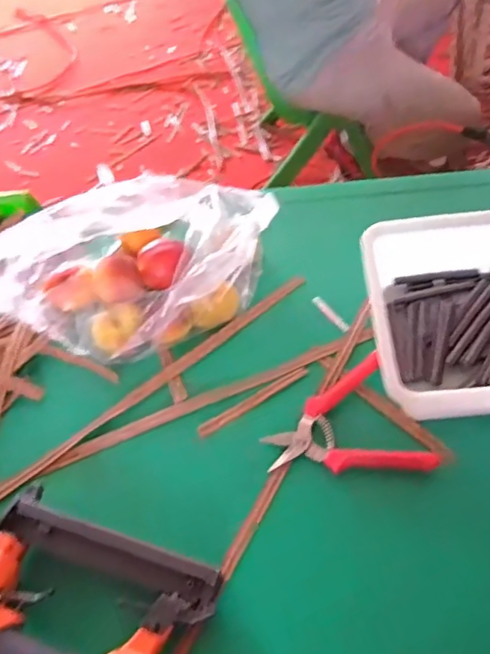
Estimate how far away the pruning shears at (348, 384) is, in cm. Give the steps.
Edge pixels: (273, 463), (441, 463)
Actual size across the view ~ 15.0 cm
Size in the image = 441 - 273 = 168 px
Focal length ~ 540 px
Depth = focal length * actual size / size in the image = 540 * 15.0 / 168 = 48.2 cm
